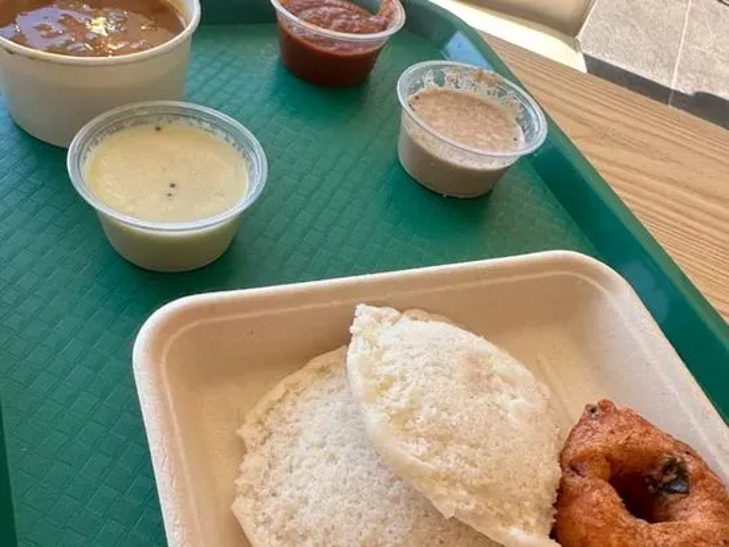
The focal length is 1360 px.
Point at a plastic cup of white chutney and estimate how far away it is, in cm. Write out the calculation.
Pixel: (168, 182)
Edge pixels: (68, 160), (256, 198)
Span in the image = sqrt((256 - 68)^2 + (198 - 160)^2) = 192 px
Physical span ≈ 6.7 cm
Depth = focal length * physical span / span in the image = 1360 * 6.7 / 192 = 47.5 cm
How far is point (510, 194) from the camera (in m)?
0.545
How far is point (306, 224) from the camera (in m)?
0.503
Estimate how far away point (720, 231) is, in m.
0.560
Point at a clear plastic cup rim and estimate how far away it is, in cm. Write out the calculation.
Pixel: (170, 111)
Edge pixels: (69, 151), (265, 170)
Span in the image = sqrt((265 - 69)^2 + (170 - 151)^2) = 197 px
Physical span ≈ 6.9 cm
Depth = focal length * physical span / span in the image = 1360 * 6.9 / 197 = 47.6 cm
